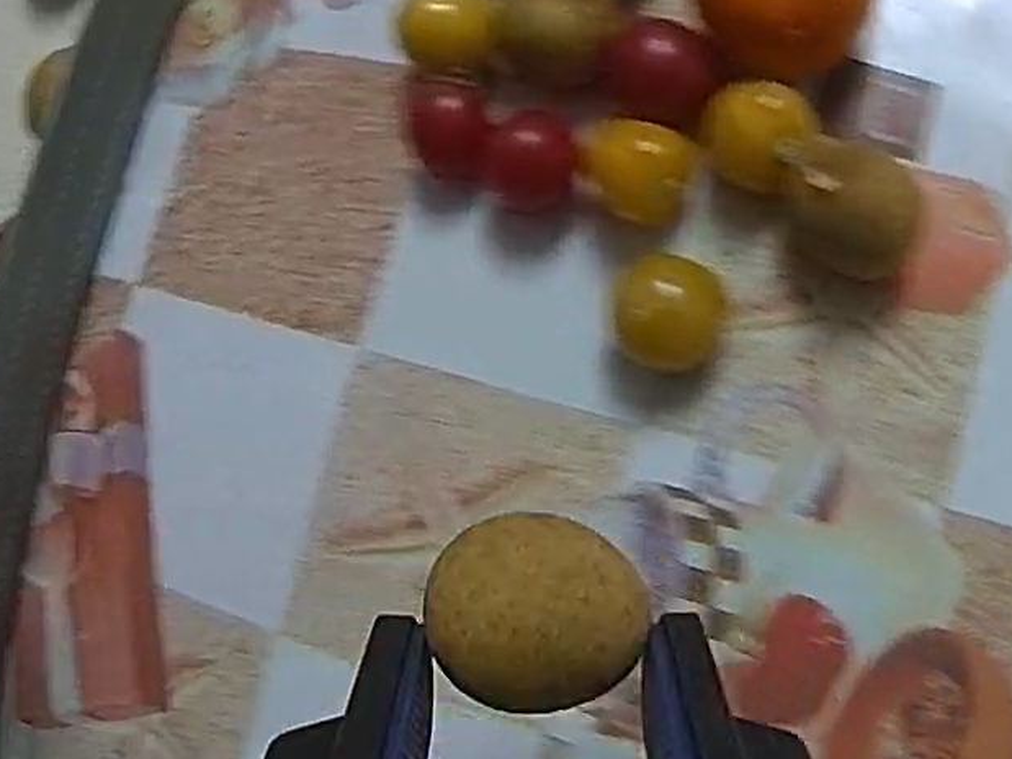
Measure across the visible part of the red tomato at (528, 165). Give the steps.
True span ≈ 2.0 cm
Edges: (528, 110), (528, 210)
Apparent span = 210 − 110 = 100 px
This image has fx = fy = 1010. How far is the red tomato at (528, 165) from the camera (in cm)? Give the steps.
Depth = focal length × true span ÷ apparent span = 1010 × 2.0 ÷ 100 = 20.2 cm
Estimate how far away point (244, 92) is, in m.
0.23
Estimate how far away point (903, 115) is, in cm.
19.5
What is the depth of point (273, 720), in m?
0.21
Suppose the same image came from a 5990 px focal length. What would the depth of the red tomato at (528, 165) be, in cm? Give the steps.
Depth = focal length × true span ÷ apparent span = 5990 × 2.0 ÷ 100 = 119.8 cm
